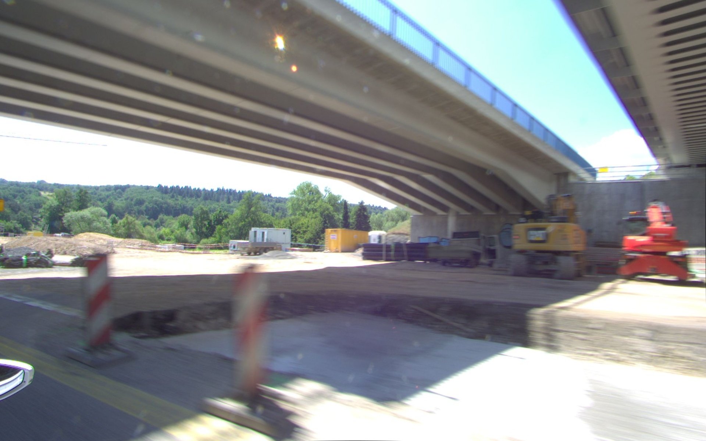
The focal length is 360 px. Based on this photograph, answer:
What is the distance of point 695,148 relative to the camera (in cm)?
2090

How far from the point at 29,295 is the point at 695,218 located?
3163cm

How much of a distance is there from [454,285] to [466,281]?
87.1 inches

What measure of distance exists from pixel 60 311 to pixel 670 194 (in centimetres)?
3025

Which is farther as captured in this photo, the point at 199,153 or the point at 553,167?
the point at 553,167

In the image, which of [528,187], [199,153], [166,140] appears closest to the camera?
[166,140]

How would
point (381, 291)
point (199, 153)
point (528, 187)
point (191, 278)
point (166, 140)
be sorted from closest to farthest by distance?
point (381, 291)
point (191, 278)
point (166, 140)
point (199, 153)
point (528, 187)

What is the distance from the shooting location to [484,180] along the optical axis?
914 inches

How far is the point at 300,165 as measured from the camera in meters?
22.2

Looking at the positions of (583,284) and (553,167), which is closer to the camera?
(583,284)

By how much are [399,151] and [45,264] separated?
16888 millimetres

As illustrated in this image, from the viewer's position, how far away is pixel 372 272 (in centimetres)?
1878

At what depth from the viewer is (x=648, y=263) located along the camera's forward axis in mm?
15639

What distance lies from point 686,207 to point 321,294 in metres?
24.7

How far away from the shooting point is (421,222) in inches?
1220

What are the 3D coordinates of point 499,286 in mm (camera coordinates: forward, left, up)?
(14385, -5813, -2259)

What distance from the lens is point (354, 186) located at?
25786 mm

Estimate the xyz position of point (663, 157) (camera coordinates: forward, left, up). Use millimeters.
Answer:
(26814, -23001, 4979)

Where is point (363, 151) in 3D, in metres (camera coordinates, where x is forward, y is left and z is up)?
(17.84, -0.49, 3.59)

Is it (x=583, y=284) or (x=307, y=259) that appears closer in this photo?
(x=583, y=284)

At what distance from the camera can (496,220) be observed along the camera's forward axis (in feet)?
91.5

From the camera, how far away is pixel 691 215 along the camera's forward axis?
22183 millimetres

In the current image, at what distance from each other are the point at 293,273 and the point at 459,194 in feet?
42.8
